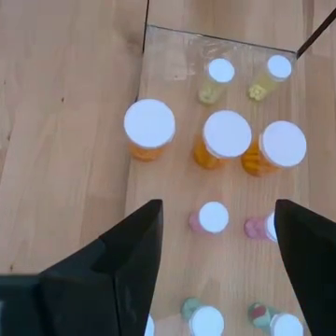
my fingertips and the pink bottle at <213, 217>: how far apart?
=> About 6.1 inches.
